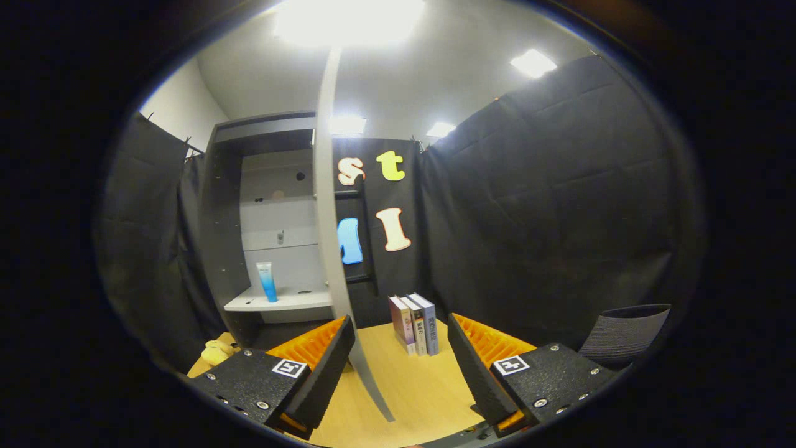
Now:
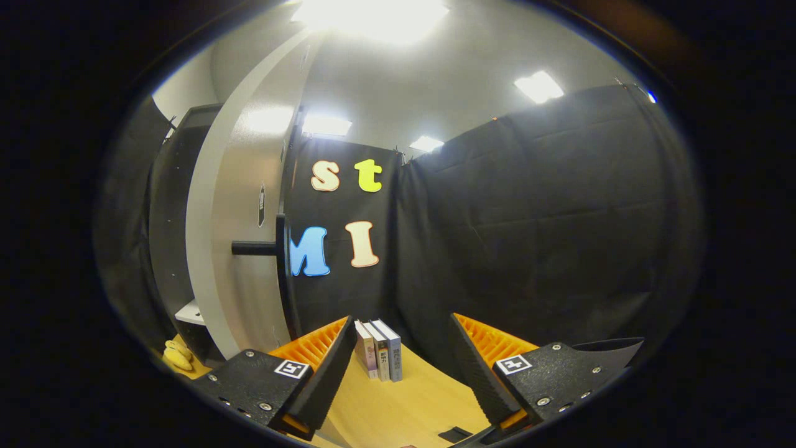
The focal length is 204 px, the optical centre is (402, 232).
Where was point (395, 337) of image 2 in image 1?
[430, 305]
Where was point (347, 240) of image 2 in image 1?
[380, 227]
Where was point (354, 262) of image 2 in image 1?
[388, 247]
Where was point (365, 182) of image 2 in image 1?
[389, 172]
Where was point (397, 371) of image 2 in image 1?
[433, 342]
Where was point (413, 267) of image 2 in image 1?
[444, 246]
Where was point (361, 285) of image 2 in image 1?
[397, 267]
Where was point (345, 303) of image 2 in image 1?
[384, 285]
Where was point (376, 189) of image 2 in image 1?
[400, 177]
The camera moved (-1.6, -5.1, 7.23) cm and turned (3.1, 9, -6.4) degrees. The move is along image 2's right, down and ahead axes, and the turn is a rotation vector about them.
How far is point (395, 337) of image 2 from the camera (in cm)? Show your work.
Match in image 1: (430, 305)
Lens distortion: too large to triangulate
Depth ≈ 51.2 cm
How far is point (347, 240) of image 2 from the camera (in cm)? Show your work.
Match in image 1: (380, 227)
Lens distortion: small
Without the rotation = (380, 227) rotated by (-3.1, -9, 6.4) degrees = (347, 234)
Parallax in y = 234 - 240 = -6 px, too small to triangulate
Depth ≈ 125.9 cm
